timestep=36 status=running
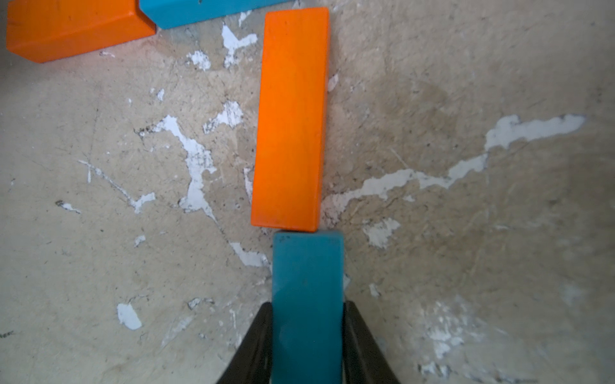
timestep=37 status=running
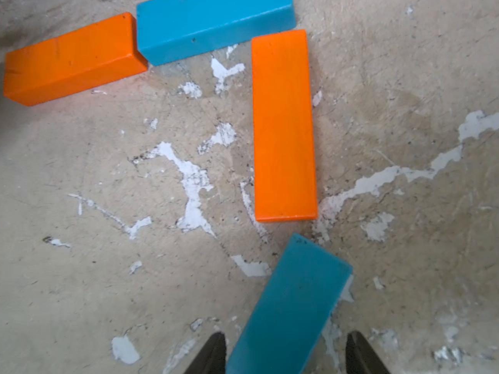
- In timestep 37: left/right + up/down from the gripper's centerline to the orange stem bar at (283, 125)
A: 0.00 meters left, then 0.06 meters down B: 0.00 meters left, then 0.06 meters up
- B: 0.00 meters left, then 0.06 meters up
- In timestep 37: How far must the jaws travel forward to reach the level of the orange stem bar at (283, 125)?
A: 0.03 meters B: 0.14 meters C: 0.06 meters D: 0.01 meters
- C: 0.06 meters
